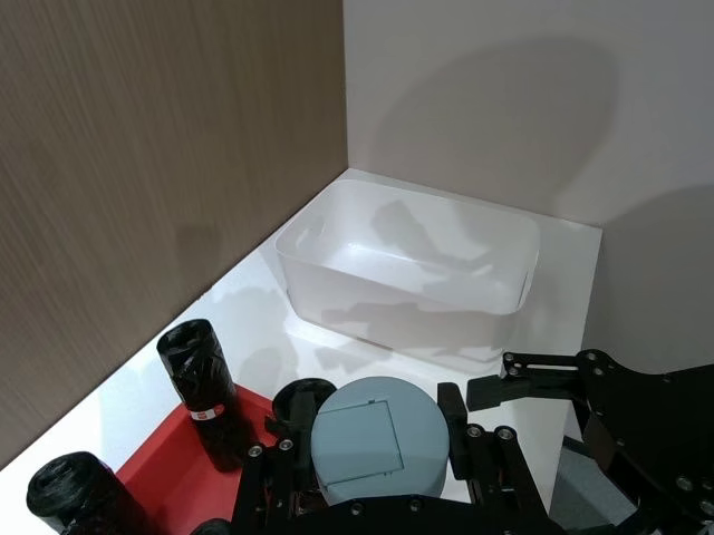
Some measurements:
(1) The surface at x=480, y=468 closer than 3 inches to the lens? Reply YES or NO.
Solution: NO
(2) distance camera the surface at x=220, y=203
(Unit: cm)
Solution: 62.0 centimetres.
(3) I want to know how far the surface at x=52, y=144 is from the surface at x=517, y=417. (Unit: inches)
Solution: Best guess: 21.2 inches.
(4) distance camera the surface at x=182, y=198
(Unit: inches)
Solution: I'd say 21.9 inches.
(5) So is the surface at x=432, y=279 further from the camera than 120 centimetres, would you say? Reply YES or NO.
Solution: NO
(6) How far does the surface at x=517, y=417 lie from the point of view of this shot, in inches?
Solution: Approximately 18.9 inches.
